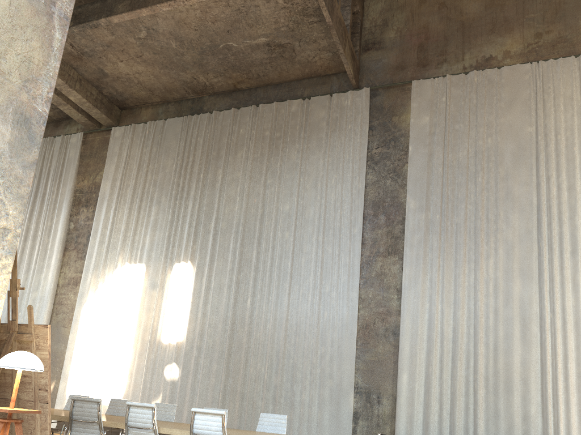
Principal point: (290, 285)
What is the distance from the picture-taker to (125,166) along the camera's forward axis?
1400 cm

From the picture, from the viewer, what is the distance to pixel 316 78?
12.7 meters

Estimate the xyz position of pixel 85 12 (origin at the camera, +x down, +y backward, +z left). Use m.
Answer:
(-5.96, -10.91, 4.49)

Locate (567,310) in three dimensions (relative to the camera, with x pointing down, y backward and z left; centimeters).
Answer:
(46, -906, -504)

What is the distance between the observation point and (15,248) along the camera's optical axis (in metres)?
3.30

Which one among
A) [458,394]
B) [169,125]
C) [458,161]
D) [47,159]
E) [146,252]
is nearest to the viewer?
[458,394]

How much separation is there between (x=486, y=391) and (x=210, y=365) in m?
5.89

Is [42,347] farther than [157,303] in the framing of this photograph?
No

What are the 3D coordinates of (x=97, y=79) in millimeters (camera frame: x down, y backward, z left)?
(-5609, -13604, 5255)

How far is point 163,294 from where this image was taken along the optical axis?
40.6 ft

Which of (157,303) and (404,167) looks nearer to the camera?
(404,167)

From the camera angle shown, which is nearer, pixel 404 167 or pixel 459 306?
pixel 459 306

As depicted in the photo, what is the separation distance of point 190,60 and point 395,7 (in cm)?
525

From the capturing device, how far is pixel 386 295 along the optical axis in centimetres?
1054

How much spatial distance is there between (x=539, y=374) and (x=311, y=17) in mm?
8630

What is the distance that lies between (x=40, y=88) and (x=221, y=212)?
29.6 ft

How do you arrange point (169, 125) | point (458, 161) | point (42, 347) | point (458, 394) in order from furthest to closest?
point (169, 125), point (458, 161), point (458, 394), point (42, 347)

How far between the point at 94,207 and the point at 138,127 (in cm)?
260

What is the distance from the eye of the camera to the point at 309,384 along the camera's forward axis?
10471 millimetres

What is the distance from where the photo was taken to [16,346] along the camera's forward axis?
3.69m

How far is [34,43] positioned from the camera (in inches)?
136

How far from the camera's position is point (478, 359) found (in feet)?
30.7

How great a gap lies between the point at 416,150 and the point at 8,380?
9.49 meters
